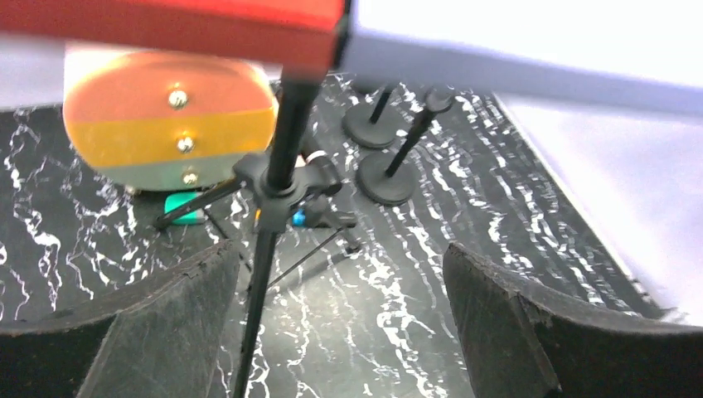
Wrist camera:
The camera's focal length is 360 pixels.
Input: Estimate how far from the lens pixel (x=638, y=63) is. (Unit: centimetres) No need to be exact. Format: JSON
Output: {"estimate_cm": 12}
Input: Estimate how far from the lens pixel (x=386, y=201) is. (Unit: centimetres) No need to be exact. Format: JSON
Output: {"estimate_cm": 63}
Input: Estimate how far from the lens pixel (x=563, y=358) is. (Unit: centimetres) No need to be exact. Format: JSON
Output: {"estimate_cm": 7}
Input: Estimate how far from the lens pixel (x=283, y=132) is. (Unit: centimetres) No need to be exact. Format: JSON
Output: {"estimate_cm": 21}
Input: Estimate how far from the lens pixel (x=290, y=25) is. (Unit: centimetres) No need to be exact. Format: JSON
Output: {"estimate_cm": 9}
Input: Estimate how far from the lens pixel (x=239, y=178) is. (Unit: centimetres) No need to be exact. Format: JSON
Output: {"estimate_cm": 28}
